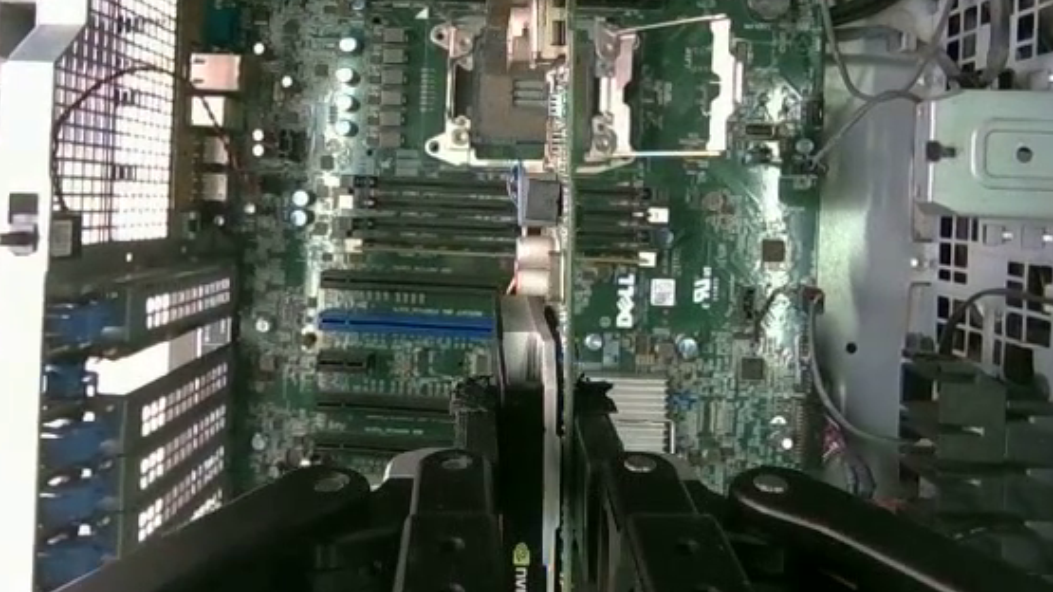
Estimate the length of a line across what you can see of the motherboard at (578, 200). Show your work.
Real span ≈ 28.9 cm
Edge pixels: (231, 197), (818, 203)
Span in the image = √((818 - 231)² + (203 - 197)²) = 587 px
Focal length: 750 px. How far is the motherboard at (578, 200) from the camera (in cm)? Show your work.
Distance from the camera = focal length × real span / span in the image = 750 × 28.9 / 587 = 36.9 cm
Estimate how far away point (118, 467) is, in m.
0.27
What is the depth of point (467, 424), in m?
0.13
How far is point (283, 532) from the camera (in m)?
0.09
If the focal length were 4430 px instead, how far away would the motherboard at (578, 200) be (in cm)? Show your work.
Distance from the camera = focal length × real span / span in the image = 4430 × 28.9 / 587 = 218.1 cm
